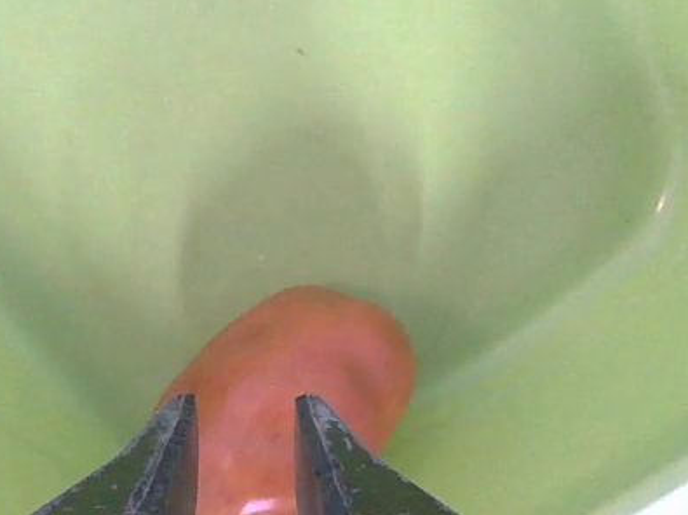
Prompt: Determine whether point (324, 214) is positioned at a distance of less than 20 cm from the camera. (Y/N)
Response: N

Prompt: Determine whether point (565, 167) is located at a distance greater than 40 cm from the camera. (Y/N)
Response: N

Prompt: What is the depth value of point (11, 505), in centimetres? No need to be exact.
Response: About 21 cm

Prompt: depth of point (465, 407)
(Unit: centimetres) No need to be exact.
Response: About 26 cm

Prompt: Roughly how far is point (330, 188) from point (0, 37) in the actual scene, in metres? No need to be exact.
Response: About 0.12 m

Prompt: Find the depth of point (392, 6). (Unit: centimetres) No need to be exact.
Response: About 25 cm

